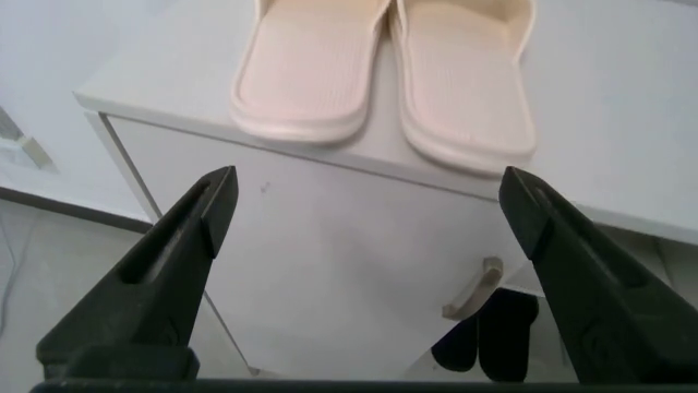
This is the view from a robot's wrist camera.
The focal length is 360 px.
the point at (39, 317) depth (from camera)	0.77 m
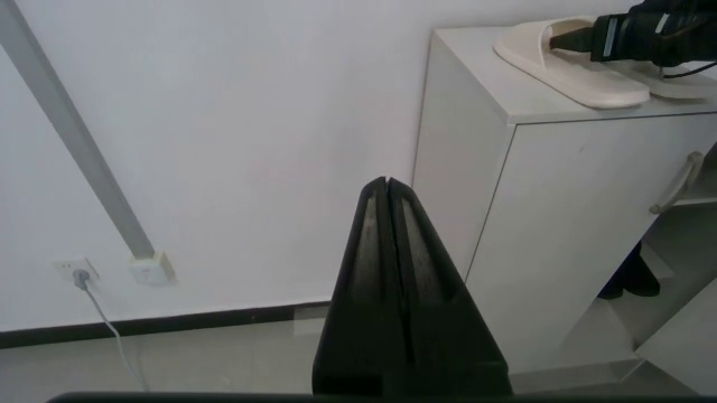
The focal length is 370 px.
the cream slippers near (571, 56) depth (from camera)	0.37 m
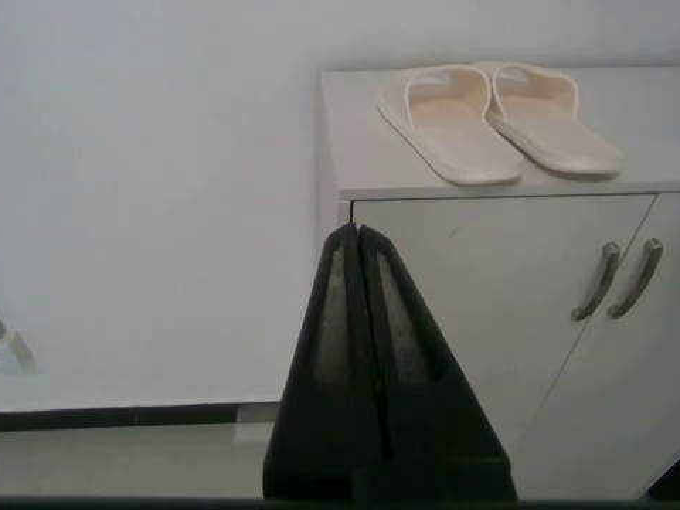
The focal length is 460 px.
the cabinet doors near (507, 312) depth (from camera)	0.40 m
